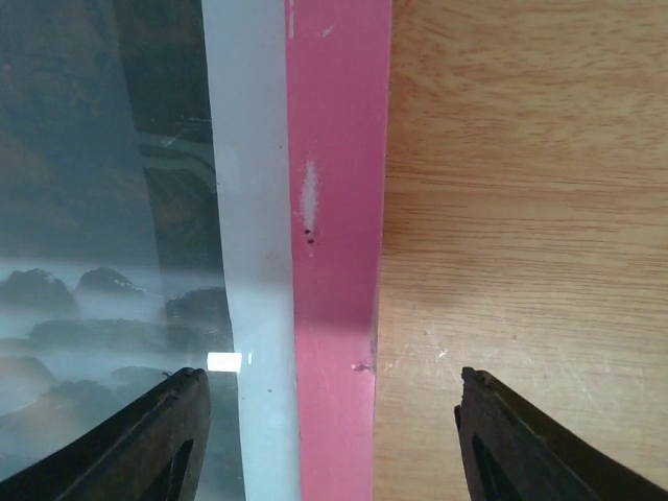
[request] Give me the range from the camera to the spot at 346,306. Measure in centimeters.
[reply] 9.6 cm
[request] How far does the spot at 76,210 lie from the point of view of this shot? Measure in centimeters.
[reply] 10.7 cm
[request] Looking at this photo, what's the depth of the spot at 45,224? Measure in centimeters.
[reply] 11.0 cm
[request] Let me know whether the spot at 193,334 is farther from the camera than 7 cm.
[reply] yes
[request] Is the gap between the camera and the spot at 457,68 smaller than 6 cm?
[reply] no
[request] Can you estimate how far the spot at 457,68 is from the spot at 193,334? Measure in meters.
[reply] 0.098 m
